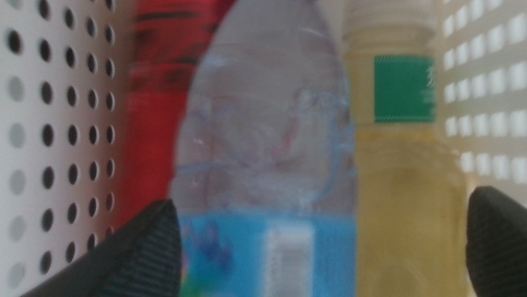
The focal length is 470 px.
| the green label seen at x=406, y=96 real width | 2.6 cm |
| est. distance the yellow tea bottle seen at x=412, y=191 to the green label seen at x=406, y=96 | 3.8 cm |
| the yellow tea bottle seen at x=412, y=191 z-depth | 18.5 cm |
